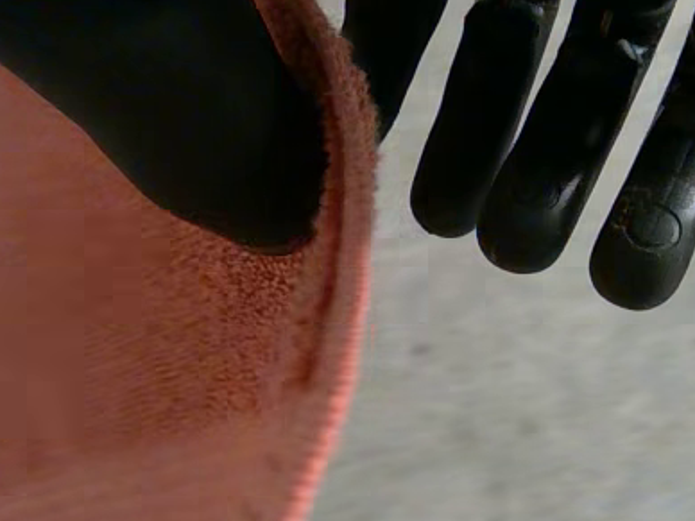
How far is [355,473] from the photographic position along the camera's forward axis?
51.8 cm

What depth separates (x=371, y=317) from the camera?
1.794 feet

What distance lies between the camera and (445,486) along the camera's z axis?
1.724 ft

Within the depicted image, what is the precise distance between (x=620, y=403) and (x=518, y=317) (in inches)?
4.41

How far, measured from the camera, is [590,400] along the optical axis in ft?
1.823

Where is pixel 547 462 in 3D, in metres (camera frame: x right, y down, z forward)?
(0.158, 0.160, 0.539)

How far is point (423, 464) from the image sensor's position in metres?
0.527

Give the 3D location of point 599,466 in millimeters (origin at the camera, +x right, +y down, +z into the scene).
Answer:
(202, 166, 544)

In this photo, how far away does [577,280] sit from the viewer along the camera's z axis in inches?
22.71

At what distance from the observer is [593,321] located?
1.875ft

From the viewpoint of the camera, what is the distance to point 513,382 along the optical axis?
1.805 feet

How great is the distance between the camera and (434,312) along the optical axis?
0.553 metres

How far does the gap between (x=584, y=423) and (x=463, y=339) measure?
0.122 m

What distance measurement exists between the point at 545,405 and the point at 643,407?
88 millimetres

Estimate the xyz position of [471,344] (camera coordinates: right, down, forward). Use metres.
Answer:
(0.099, 0.067, 0.552)
